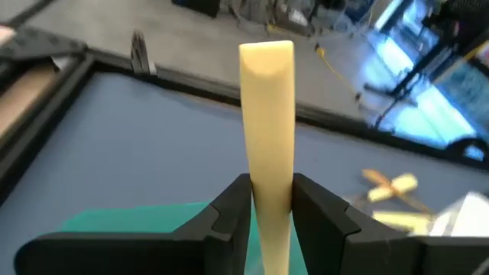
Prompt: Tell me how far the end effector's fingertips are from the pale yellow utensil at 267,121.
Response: 36 millimeters

